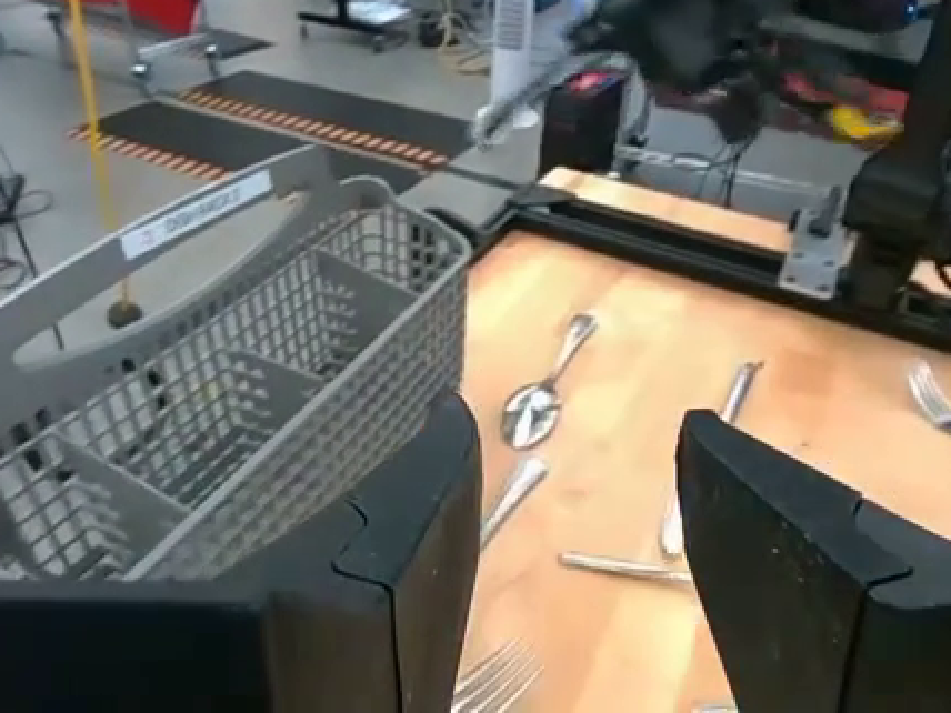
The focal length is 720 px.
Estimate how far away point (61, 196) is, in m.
2.45
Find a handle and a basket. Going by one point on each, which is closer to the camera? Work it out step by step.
Handle: at (529, 469), depth ~ 50.3 cm
Basket: at (161, 445), depth ~ 38.2 cm
Compare the depths: 38.2 < 50.3
Closer: basket
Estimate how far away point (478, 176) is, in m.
2.78
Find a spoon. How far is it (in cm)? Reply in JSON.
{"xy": [529, 409], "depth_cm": 54.7}
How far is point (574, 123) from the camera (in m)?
2.51
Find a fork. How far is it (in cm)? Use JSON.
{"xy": [929, 398], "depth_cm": 58.8}
